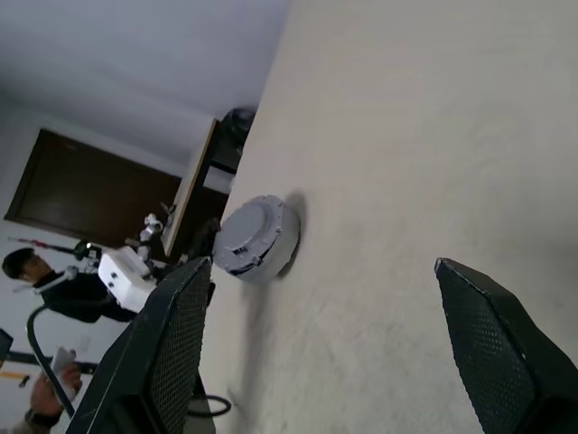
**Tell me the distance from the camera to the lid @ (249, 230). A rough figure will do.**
363 mm

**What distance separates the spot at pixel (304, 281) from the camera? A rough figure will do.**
317 mm

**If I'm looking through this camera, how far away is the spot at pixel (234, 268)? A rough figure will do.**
367 mm

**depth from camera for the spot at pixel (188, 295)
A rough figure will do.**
84 mm

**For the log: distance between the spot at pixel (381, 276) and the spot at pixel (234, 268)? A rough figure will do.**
179 mm

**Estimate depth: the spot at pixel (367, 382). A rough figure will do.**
208 mm

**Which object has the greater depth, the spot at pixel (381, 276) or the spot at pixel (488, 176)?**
the spot at pixel (381, 276)

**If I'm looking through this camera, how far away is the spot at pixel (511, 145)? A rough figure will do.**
173 mm

